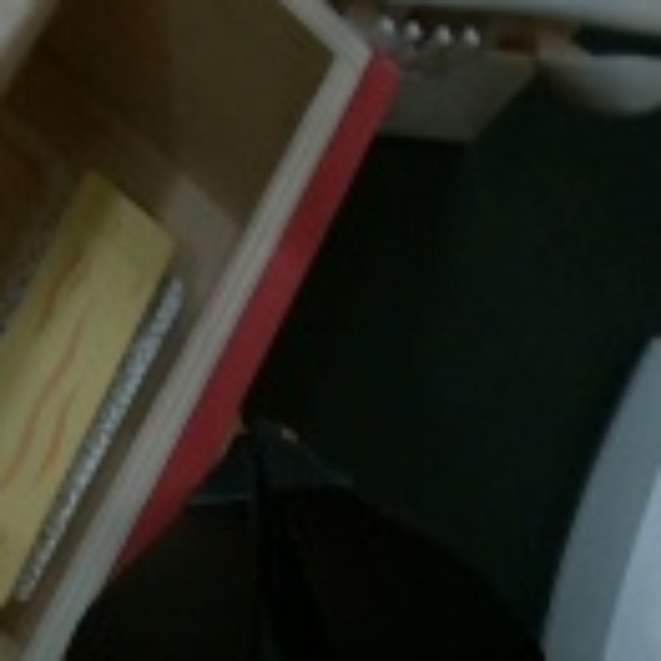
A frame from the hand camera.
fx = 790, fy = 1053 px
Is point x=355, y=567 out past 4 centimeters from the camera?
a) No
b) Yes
b) Yes
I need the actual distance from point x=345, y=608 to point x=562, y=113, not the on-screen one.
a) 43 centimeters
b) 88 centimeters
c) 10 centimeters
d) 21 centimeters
d) 21 centimeters
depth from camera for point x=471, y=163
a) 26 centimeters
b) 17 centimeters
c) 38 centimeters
a) 26 centimeters
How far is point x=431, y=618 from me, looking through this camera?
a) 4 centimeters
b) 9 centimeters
b) 9 centimeters
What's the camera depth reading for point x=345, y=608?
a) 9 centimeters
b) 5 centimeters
a) 9 centimeters
